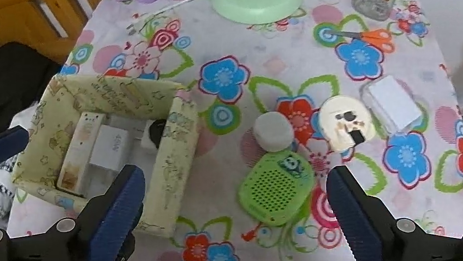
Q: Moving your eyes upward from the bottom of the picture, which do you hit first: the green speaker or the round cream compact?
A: the green speaker
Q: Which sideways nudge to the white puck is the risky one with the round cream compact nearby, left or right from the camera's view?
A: right
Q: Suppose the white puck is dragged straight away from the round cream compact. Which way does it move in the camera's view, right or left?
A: left
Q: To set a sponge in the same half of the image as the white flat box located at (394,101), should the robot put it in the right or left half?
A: right
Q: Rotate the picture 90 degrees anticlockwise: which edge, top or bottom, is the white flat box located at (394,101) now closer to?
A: top
